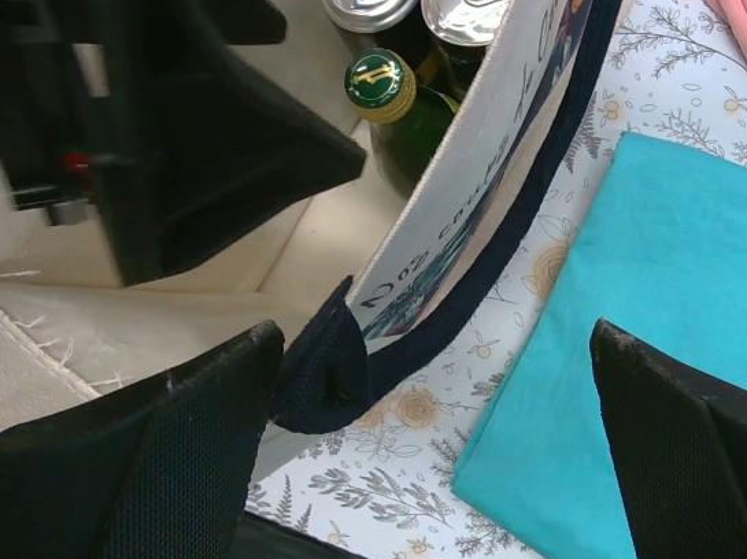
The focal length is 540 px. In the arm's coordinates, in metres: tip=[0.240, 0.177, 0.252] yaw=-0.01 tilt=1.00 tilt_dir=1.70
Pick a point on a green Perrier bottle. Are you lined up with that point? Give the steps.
Green Perrier bottle: at (409, 114)
Spot straight below the gripper: (510, 327)
Offset right in the picture ≈ -0.028 m
Offset up in the picture ≈ 0.093 m
Picture right, in the arm's axes = (cos(yaw), sin(yaw)) = (cos(-0.01), sin(-0.01)) = (1.000, -0.010)
Picture up, in the arm's axes = (-sin(yaw), cos(yaw)) = (0.010, 1.000)
Move = offset right * picture right + offset up * picture up = -0.028 * (1.000, -0.010) + 0.093 * (0.010, 1.000) = (-0.027, 0.093) m
Target = tip + move = (0.240, 0.177) + (-0.027, 0.093) = (0.213, 0.270) m
Length of the move = sqrt((-0.027)^2 + 0.093^2) = 0.097 m
Lined up (within 0.02 m)? 0.097 >= 0.02, so no
